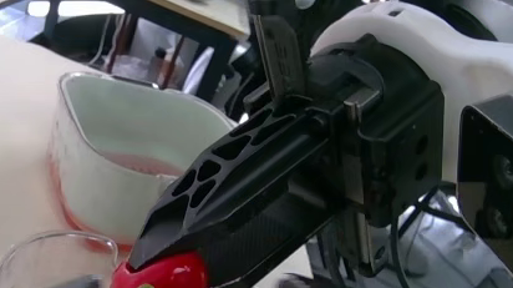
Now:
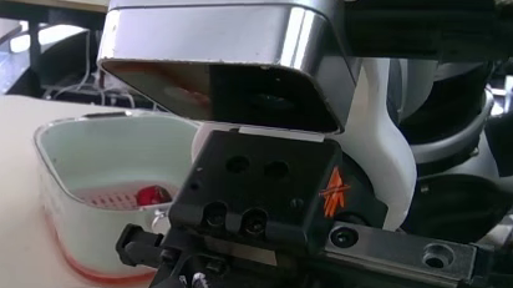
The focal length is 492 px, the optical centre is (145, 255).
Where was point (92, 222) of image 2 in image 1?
[105, 177]
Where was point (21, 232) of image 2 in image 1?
[21, 174]
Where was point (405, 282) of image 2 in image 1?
moved
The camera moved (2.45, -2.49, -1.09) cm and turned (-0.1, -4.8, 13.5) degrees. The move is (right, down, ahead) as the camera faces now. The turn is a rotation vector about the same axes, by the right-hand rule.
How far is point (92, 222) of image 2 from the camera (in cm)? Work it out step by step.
Match in image 1: (105, 177)
Lens distortion: small
Corrected for the turn = (105, 177) rotated by (0.1, 4.8, -13.5) degrees = (129, 183)
Disparity in y = 183 - 222 = -39 px
Pixels from centre = 183 - 255 = -72 px
Depth = (focal length × move down - pixels from centre × move ahead) / disparity = (492 × (-2.49) - (-72) × (-1.09)) / (-39) = (-1225.08 - 78.48) / (-39) = -1303.56 / (-39) = 33.4 cm
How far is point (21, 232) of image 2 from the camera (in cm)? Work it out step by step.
Match in image 1: (21, 174)
Lens distortion: small
Corrected for the turn = (21, 174) rotated by (0.1, 4.8, -13.5) degrees = (48, 200)
Disparity in y = 200 - 232 = -32 px
Pixels from centre = 200 - 255 = -55 px
Depth = (focal length × move down - pixels from centre × move ahead) / disparity = (492 × (-2.49) - (-55) × (-1.09)) / (-32) = (-1225.08 - 59.95) / (-32) = -1285.03 / (-32) = 40.2 cm
